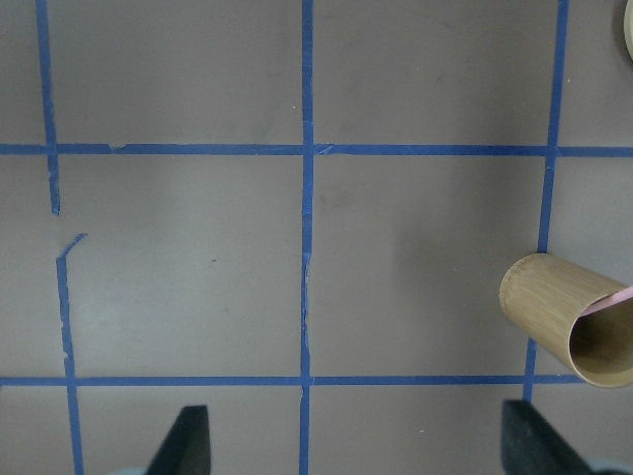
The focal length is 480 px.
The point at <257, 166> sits 18.3 inches from the camera.
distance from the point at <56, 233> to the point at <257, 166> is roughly 8.2 inches
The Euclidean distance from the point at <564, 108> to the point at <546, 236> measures 4.9 inches.
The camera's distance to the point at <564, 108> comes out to 18.2 inches.
